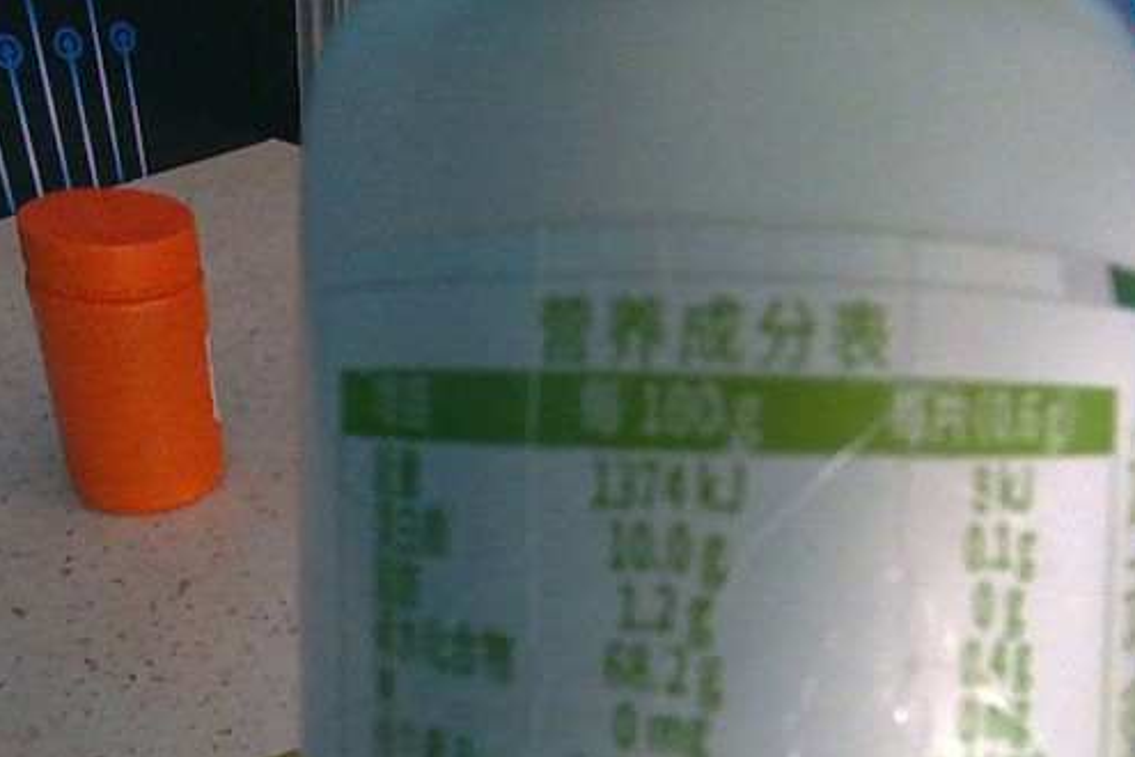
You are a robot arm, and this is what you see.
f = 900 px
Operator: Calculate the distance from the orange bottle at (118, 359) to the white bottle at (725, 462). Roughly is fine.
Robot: 32 centimetres
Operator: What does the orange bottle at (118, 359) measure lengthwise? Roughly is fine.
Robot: 12 centimetres
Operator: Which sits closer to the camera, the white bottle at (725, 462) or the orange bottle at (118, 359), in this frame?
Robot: the white bottle
